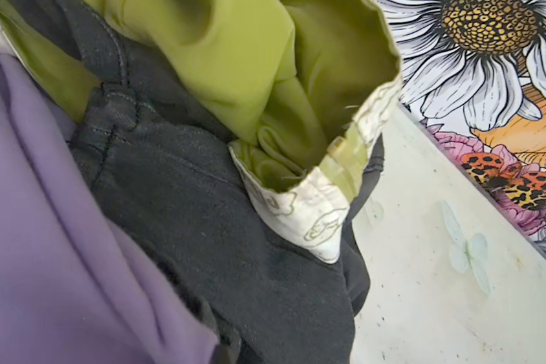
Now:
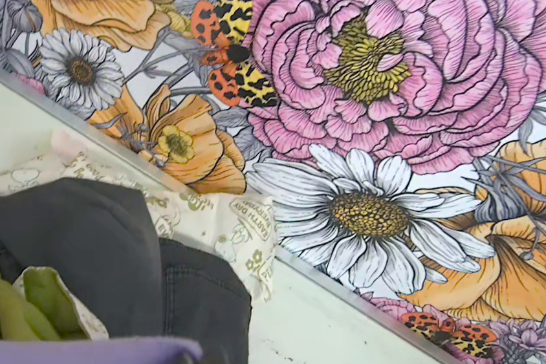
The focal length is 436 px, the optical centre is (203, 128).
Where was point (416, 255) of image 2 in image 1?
[521, 82]
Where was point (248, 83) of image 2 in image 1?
out of view
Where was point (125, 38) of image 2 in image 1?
out of view
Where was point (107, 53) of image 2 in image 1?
out of view
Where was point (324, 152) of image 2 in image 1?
out of view
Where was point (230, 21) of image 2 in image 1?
out of view
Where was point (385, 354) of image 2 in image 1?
[450, 186]
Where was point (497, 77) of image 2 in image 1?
out of view
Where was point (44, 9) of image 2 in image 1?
out of view
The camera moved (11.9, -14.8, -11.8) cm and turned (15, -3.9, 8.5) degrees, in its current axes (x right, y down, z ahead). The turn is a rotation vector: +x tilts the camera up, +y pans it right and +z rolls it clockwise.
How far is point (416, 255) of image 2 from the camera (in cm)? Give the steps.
Match in image 1: (521, 82)
Lens distortion: small, but non-square pixels can throw off triangulation
Depth by eye ≈ 63.3 cm
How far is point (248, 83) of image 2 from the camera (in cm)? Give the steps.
Match in image 1: out of view, so can't triangulate
Depth by eye ≈ 55.4 cm
